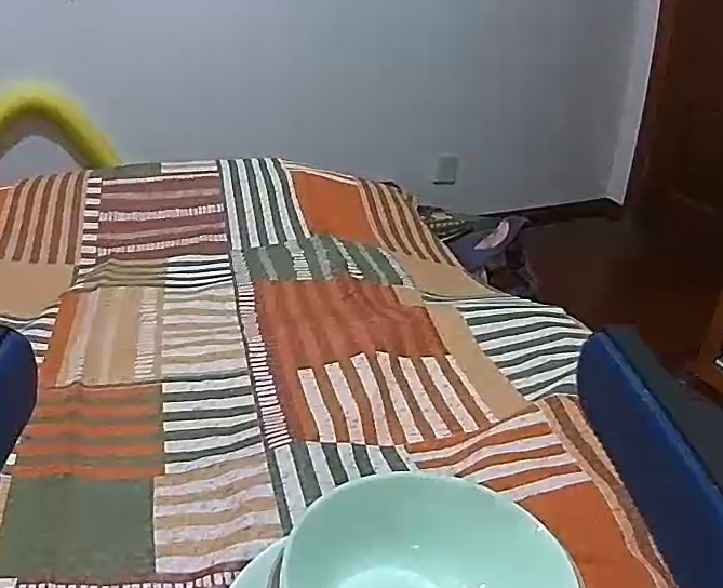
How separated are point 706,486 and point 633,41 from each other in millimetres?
2602

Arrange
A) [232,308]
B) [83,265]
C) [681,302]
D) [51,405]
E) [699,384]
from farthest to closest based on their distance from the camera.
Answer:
[681,302]
[699,384]
[83,265]
[232,308]
[51,405]

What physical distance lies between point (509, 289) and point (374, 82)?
72.5 cm

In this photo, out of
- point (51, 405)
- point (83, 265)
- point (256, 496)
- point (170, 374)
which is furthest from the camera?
point (83, 265)

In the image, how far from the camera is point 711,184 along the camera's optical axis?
2.09 metres

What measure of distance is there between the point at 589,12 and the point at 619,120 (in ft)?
1.62

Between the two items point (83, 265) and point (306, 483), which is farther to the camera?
point (83, 265)

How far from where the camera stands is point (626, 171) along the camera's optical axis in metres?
2.47

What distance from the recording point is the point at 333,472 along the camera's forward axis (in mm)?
467

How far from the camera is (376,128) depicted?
1948mm

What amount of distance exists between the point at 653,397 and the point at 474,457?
0.41 m

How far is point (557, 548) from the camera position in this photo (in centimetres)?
32.3

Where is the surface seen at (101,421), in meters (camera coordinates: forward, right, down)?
(0.511, -0.208, 0.112)

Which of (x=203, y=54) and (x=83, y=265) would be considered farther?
(x=203, y=54)

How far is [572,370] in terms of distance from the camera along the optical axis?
1.949 ft

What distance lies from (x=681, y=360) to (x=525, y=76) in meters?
1.07

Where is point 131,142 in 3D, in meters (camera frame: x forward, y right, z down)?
(1.627, -0.601, -0.383)

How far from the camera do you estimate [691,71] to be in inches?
81.60

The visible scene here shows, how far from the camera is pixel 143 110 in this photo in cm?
160.2

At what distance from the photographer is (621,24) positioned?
2219 millimetres

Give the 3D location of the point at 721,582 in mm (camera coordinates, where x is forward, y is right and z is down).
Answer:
(75, 48, 42)

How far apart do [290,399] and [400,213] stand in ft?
1.74
